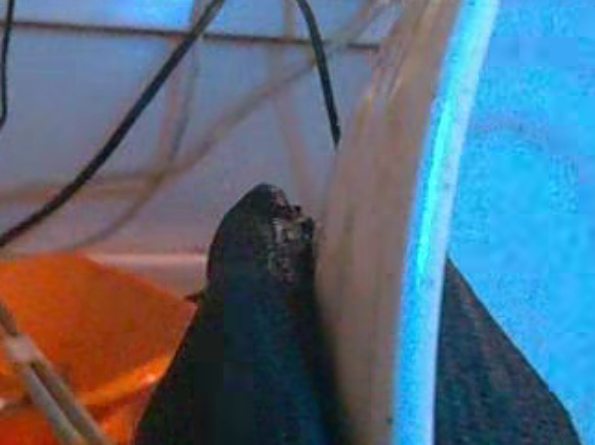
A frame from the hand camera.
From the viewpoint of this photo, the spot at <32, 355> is 0.30m away.
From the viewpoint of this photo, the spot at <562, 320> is 0.15m away.
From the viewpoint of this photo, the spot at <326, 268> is 0.08m away.
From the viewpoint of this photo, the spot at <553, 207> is 0.15m away.
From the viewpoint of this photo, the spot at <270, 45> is 0.52m away.
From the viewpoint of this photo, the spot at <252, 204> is 0.09m away.
